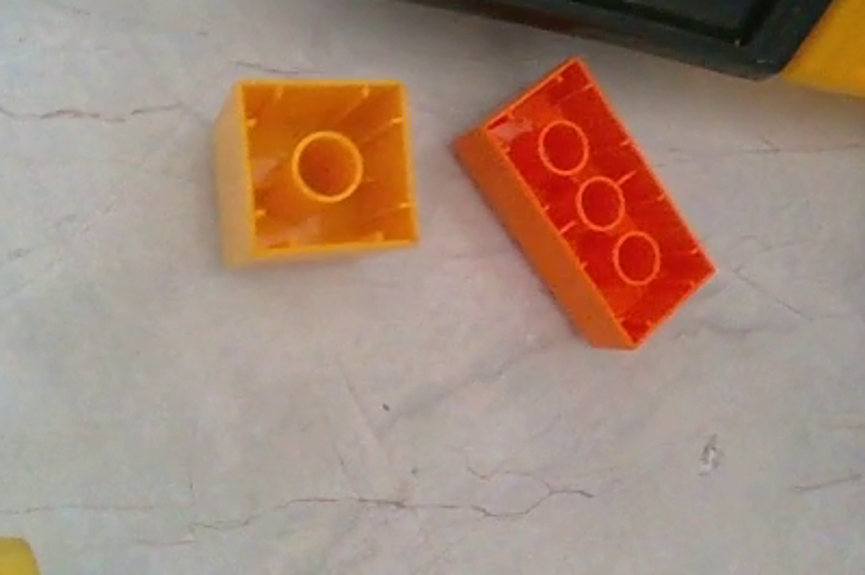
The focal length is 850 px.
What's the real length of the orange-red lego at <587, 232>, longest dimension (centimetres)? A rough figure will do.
6

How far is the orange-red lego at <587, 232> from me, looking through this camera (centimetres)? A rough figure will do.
20

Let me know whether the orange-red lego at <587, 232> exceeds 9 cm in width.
Nope.

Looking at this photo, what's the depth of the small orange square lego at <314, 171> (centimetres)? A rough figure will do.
16

